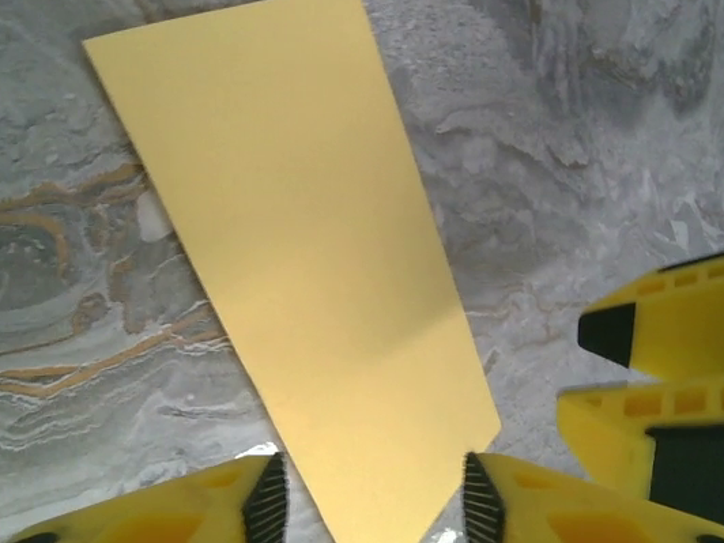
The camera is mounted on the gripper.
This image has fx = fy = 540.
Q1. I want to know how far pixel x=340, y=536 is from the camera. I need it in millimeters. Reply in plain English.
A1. Relative to the camera, pixel x=340, y=536 sits at a depth of 181 millimeters.

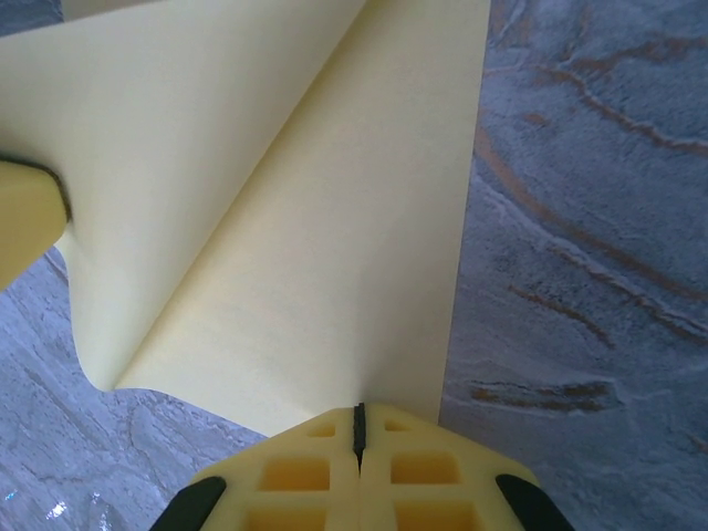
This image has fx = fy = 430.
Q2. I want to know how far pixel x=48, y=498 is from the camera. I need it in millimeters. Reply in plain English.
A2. Relative to the camera, pixel x=48, y=498 sits at a depth of 190 millimeters.

